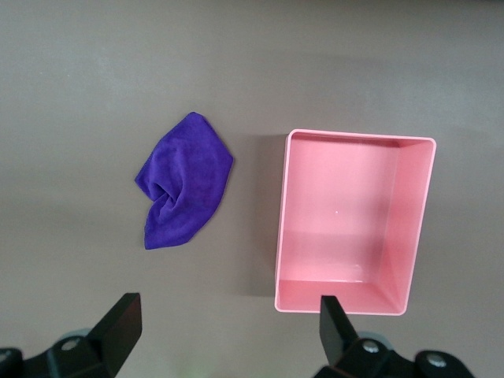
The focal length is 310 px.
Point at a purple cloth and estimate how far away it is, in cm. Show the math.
Position in the image: (184, 173)
Edge pixels: (149, 157), (209, 218)
Span in pixels = √((209 − 149)² + (218 − 157)²) = 86 px
Real span ≈ 16.2 cm
Distance = focal length × real span / span in pixels = 310 × 16.2 / 86 = 58.4 cm
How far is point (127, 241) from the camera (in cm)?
61.3
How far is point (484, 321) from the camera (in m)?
0.67
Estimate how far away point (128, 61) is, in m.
0.54
